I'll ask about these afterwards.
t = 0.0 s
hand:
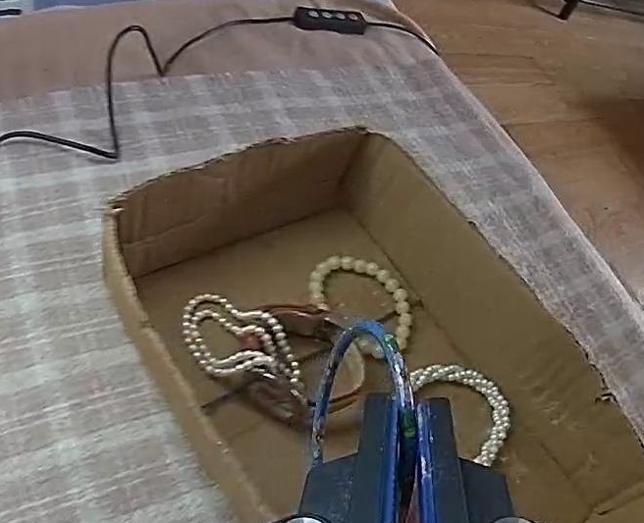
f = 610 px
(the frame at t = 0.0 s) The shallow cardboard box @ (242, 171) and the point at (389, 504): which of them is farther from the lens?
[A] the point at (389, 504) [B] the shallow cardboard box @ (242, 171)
[B]
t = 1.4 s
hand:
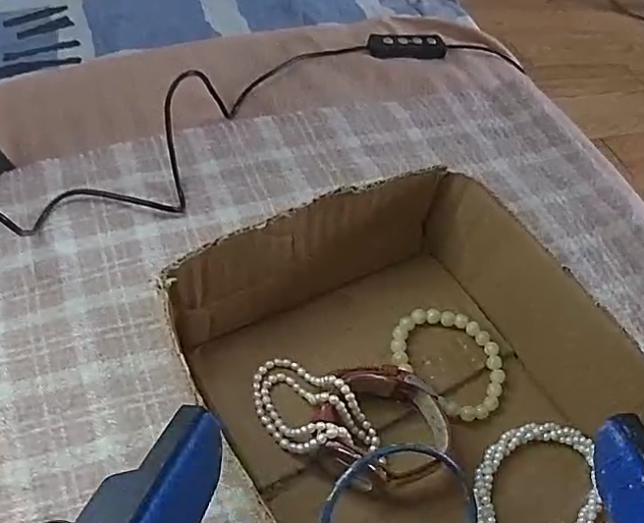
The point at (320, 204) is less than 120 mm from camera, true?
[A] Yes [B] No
[B]
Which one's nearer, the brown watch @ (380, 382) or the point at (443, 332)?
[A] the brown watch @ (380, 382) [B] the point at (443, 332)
[A]
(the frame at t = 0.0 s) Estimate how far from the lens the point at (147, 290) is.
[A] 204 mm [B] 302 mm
[B]
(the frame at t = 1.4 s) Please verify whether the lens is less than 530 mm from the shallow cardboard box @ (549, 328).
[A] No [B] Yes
[B]
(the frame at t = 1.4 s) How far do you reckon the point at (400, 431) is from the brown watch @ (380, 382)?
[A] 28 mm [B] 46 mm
[A]
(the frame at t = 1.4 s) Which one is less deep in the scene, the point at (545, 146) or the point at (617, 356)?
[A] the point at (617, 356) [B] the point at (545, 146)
[A]
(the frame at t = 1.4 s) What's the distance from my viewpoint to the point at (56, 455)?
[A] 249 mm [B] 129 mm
[A]
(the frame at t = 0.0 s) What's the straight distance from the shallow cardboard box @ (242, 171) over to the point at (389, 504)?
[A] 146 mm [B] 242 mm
[B]
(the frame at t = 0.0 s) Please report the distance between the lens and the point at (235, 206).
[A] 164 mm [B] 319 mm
[B]
